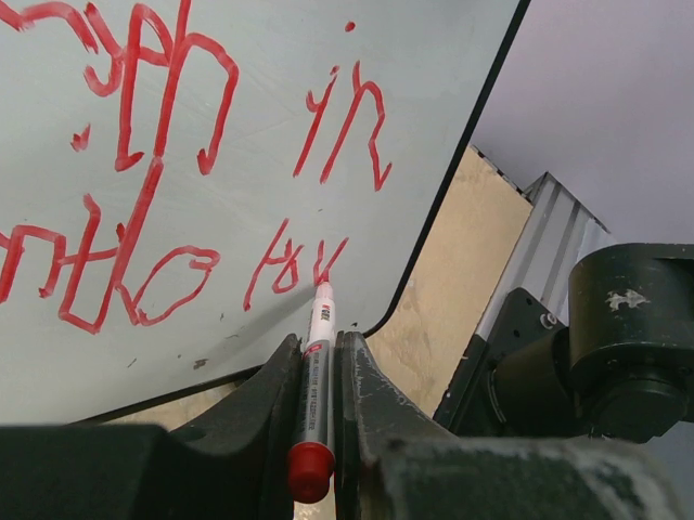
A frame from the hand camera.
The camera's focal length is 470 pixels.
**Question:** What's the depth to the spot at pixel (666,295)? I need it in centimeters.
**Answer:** 21.6

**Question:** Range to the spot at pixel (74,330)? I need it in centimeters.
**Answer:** 15.7

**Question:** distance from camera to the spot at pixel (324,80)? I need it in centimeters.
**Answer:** 15.3

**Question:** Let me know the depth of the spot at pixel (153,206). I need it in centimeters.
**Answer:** 14.6

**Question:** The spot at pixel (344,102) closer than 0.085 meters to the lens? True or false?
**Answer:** false

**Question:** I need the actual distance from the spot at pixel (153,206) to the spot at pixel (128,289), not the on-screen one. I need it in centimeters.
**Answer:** 3.3

